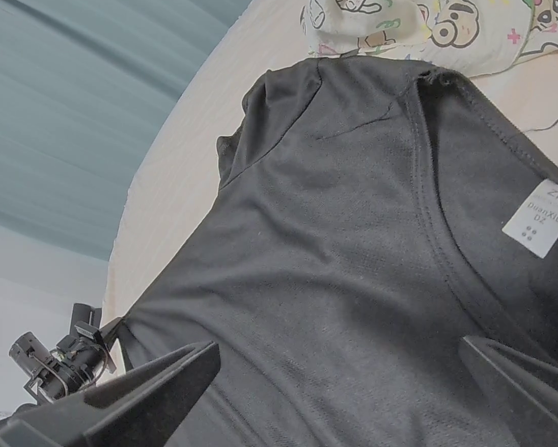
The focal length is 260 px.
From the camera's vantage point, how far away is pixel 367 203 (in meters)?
0.146

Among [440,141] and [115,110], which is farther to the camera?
[115,110]

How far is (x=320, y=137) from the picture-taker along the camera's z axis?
7.84 inches

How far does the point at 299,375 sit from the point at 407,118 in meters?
0.168

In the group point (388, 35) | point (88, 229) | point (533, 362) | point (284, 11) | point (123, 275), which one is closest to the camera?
point (533, 362)

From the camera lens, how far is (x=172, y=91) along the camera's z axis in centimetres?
136.4

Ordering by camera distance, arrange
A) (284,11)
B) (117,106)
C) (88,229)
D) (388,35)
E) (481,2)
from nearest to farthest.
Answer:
1. (481,2)
2. (388,35)
3. (284,11)
4. (117,106)
5. (88,229)

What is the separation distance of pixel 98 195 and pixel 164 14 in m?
1.332

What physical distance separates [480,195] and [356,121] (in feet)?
0.337

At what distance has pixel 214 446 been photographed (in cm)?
18.6

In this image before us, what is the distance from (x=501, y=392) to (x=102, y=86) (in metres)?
1.792

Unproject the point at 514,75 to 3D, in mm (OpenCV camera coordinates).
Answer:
(126, -82, 95)

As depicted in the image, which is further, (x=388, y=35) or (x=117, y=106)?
(x=117, y=106)

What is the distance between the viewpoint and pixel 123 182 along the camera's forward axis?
69.93 inches

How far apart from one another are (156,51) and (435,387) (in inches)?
63.52

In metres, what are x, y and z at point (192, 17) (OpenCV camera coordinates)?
(-0.472, -0.992, 1.085)

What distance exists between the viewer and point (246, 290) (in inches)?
8.38

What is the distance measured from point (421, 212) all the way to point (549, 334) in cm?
8.0

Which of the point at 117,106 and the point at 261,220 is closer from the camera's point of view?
the point at 261,220

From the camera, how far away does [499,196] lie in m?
0.091

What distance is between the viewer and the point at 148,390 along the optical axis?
0.063m

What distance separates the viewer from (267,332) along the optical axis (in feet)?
0.595

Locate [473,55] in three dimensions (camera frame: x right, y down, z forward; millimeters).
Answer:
(99, -90, 99)
